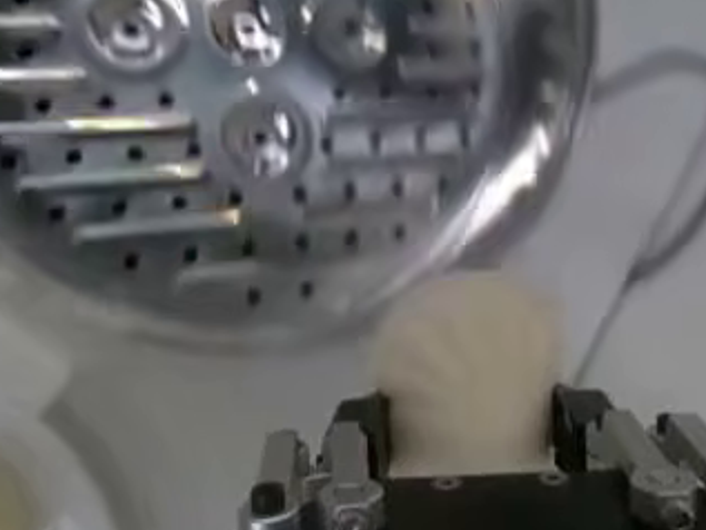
[request] Let me know the depth of the surface at <355, 116>. Measure in mm.
[reply] 349mm
[request] Can you tell me which is farther away, the surface at <357, 192> or the surface at <631, 45>?
[reply] the surface at <631, 45>
[request] I'd like the distance from the camera to the surface at <319, 148>. Measure in mm.
[reply] 345mm
[request] Distance of the surface at <609, 290> from the lens in mm?
[reply] 570mm
[request] At what distance from the camera does the surface at <292, 199> appear in mm?
[reply] 342mm
